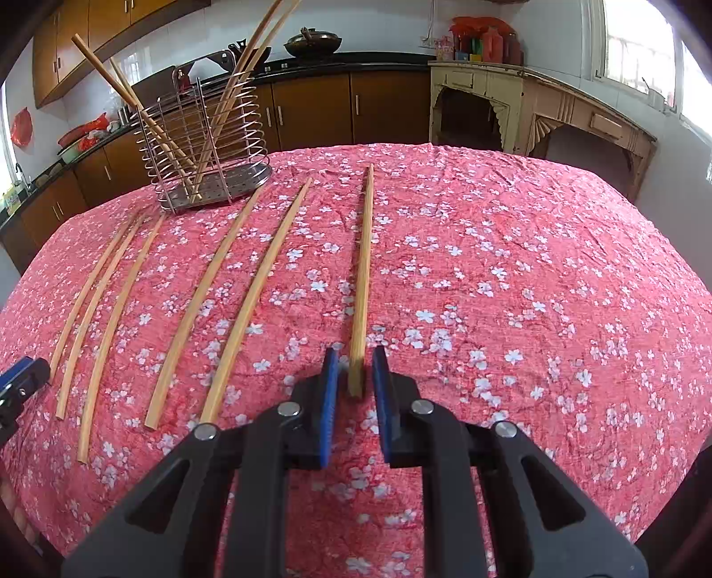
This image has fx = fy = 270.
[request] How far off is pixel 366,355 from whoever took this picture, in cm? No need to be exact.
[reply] The depth is 13 cm.
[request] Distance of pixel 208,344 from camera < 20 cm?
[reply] yes
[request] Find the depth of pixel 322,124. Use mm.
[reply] 1187 mm.
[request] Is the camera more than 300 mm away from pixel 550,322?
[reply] no
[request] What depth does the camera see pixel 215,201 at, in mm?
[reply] Looks like 250 mm.
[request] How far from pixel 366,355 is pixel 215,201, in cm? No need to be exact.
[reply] ~23 cm
